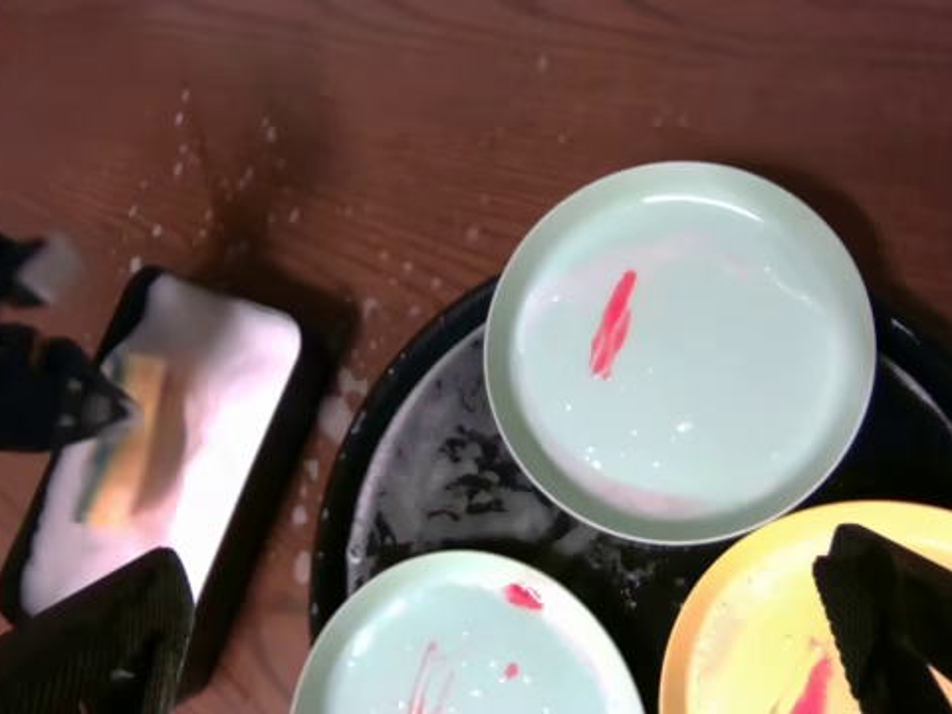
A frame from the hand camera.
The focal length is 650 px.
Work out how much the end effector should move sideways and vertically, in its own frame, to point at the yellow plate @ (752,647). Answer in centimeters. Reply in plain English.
The sideways and vertical offset from the gripper's axis to the yellow plate @ (752,647) is 11.6 cm right and 16.4 cm down.

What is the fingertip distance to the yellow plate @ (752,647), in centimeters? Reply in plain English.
The yellow plate @ (752,647) sits 24.0 cm from the gripper's fingertips.

